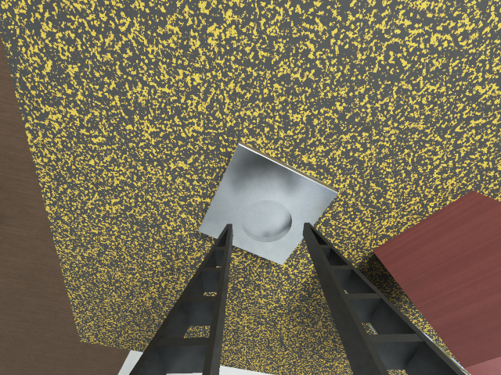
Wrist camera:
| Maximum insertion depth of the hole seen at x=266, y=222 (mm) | 6 |
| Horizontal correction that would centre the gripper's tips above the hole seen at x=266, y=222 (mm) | 14 |
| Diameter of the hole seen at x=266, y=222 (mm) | 37 |
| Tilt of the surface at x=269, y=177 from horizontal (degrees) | 0 |
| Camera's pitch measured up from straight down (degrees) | 24 |
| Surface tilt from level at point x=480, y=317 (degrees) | 90 |
